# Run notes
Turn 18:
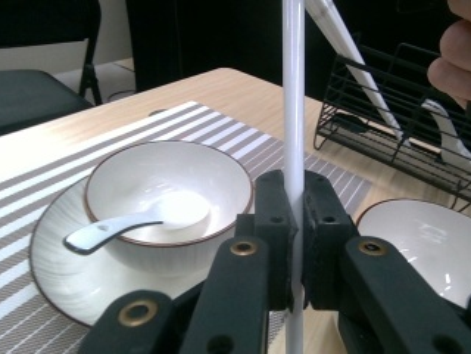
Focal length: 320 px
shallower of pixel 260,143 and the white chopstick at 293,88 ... the white chopstick at 293,88
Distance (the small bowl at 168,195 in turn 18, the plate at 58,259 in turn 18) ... 9.0 cm
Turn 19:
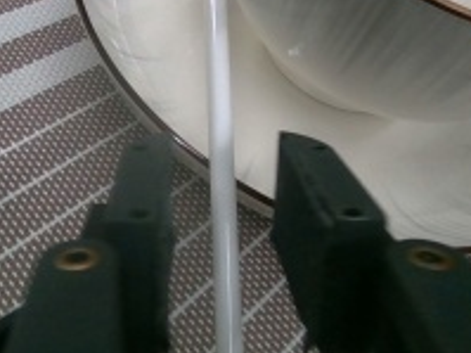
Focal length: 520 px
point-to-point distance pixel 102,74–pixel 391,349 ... 12.2 cm
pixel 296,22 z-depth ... 12.5 cm
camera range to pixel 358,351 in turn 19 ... 8.4 cm
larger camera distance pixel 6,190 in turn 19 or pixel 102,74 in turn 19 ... pixel 102,74 in turn 19
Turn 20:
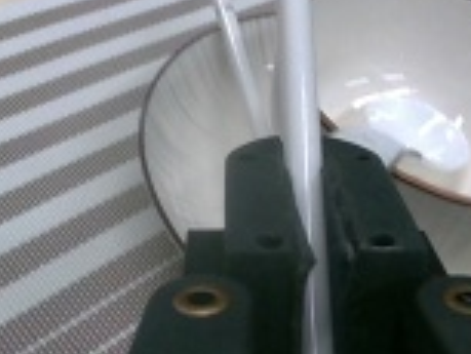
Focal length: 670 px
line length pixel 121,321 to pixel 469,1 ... 17.4 cm
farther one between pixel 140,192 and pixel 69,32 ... pixel 69,32
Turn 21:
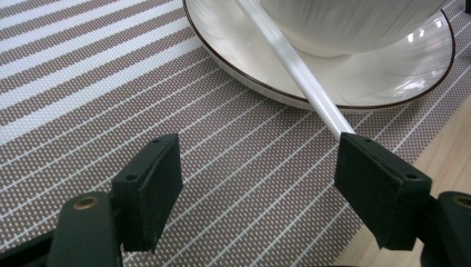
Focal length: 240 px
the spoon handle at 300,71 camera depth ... 11.4 cm
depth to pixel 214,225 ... 11.7 cm
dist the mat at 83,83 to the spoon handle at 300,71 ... 13.0 cm
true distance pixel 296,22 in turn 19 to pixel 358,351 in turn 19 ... 7.7 cm
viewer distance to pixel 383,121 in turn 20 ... 24.9 cm
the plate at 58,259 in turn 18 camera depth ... 24.1 cm
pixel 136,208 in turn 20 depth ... 24.6 cm
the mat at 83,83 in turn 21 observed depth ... 14.9 cm
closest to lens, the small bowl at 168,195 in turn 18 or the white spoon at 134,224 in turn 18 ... the white spoon
